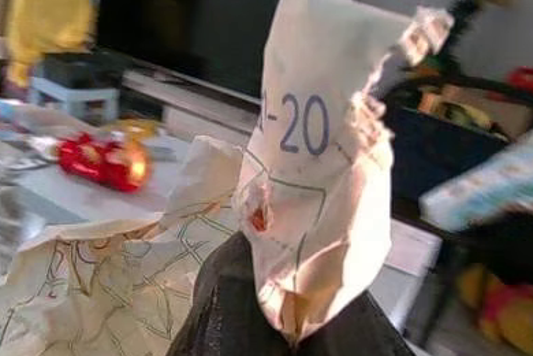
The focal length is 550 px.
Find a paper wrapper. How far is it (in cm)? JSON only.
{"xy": [312, 195], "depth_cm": 6.6}
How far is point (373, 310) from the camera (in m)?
0.069
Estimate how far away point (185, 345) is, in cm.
6.3
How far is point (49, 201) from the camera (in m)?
0.997
